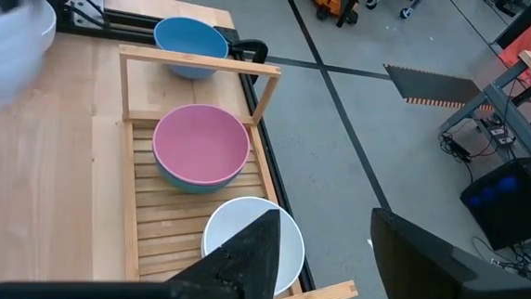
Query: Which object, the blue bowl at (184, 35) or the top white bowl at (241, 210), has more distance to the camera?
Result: The blue bowl
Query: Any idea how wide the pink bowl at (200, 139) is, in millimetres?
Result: 149 millimetres
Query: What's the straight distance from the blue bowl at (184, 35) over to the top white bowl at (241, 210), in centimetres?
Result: 44.9 centimetres
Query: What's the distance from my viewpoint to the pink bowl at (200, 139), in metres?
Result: 0.522 metres
